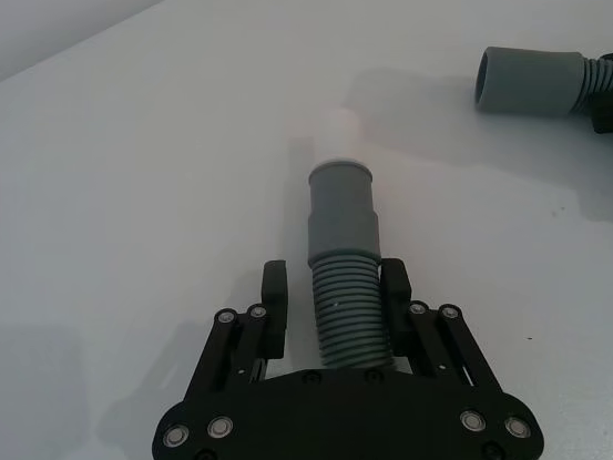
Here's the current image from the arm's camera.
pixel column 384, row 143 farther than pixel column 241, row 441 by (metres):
0.120
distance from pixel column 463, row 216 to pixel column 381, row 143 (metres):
0.054
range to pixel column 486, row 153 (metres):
0.214
